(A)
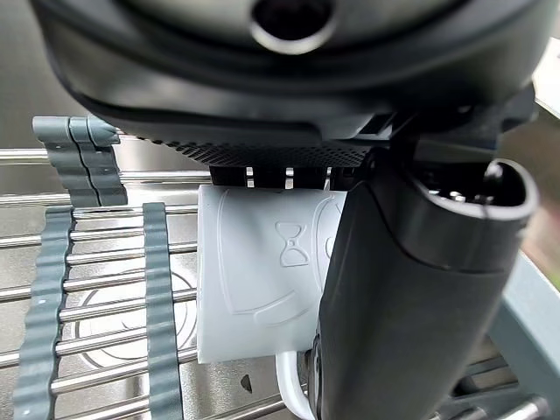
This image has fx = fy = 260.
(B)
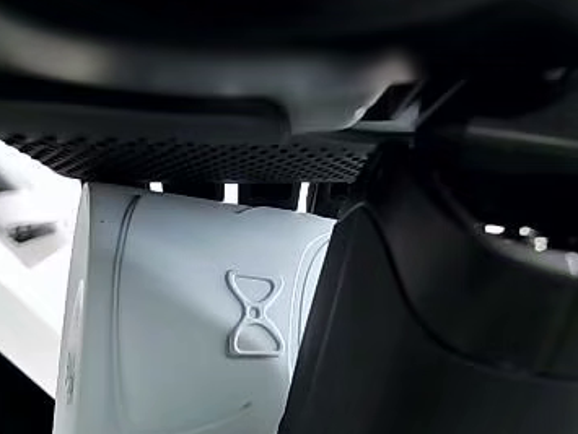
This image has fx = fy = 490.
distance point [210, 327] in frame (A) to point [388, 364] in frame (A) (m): 0.06
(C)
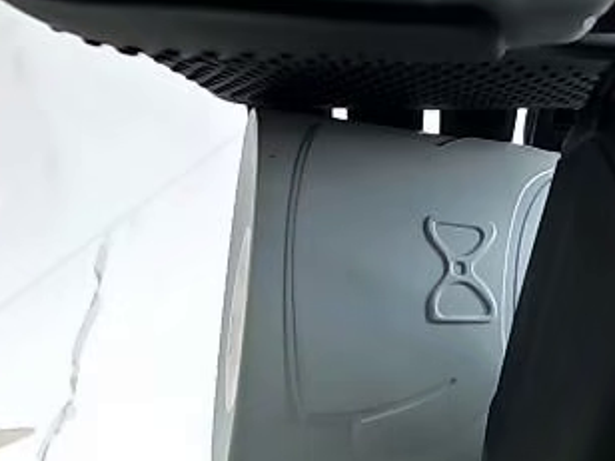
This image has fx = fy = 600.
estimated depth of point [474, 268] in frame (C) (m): 0.10
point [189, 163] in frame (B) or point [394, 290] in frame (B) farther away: point [189, 163] in frame (B)
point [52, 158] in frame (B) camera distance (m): 0.09
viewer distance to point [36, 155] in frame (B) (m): 0.09
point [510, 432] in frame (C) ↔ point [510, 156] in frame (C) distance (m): 0.04
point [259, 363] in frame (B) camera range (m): 0.10
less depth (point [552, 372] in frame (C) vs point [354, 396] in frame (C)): point [552, 372] in frame (C)
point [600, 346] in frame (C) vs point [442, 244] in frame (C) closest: point [600, 346] in frame (C)
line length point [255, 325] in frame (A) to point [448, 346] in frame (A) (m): 0.07
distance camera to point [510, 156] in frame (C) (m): 0.10
